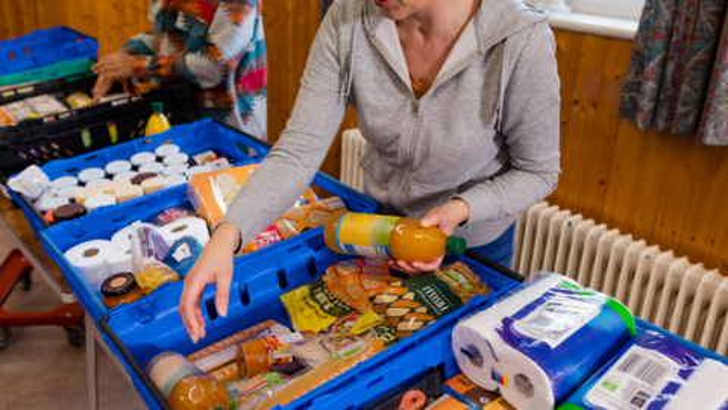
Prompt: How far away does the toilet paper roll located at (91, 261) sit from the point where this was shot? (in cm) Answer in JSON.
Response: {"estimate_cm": 145.9}

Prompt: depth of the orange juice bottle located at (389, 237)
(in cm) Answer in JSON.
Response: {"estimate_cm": 135.4}

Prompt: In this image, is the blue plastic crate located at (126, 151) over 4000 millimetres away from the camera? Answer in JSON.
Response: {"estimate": false}

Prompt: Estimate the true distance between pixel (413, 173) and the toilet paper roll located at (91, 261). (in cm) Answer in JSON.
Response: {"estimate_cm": 59.2}

